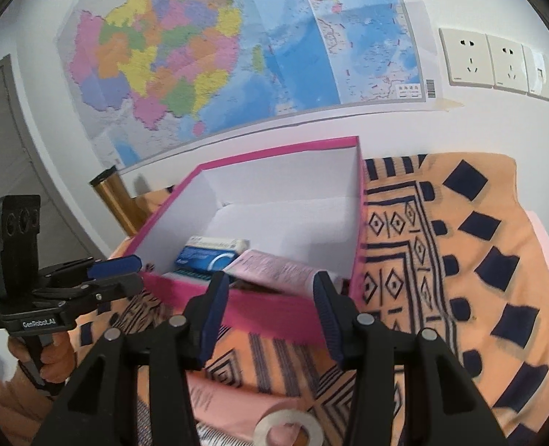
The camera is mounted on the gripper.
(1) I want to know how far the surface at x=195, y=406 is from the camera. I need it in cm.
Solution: 15.5 centimeters
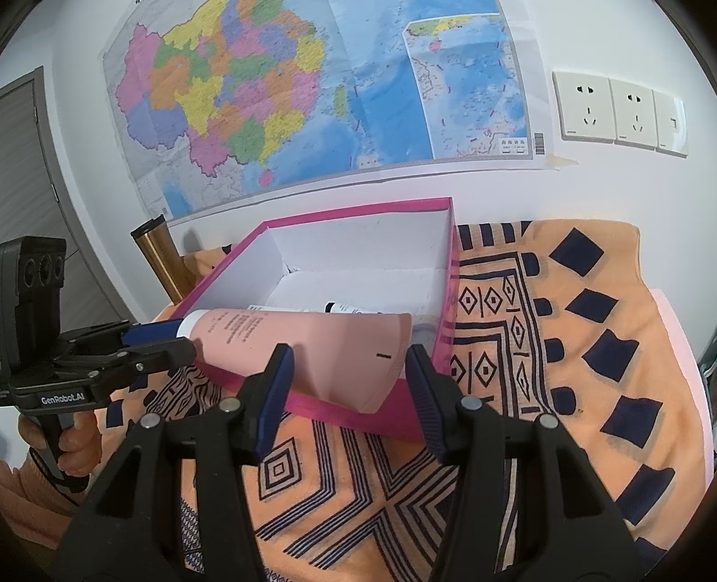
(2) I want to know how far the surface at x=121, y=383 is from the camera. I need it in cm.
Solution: 10.6 centimeters
